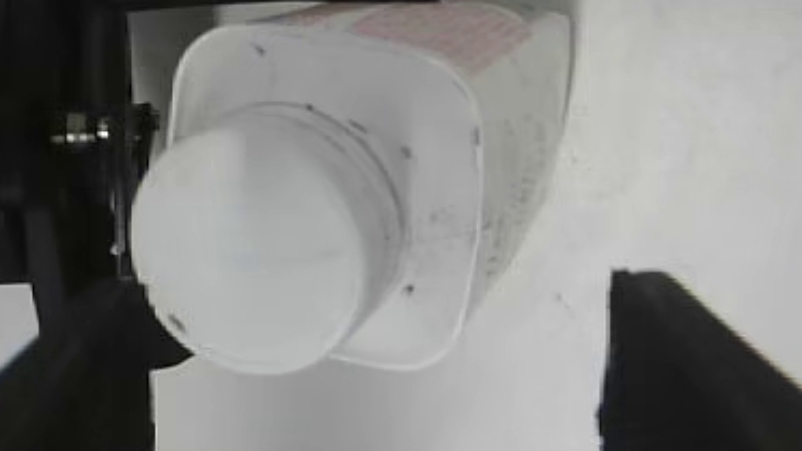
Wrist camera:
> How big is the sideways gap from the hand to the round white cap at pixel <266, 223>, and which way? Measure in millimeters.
I'd say 14 mm left.
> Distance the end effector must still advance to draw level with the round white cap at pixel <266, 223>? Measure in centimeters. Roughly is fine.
Looks like 2 cm.
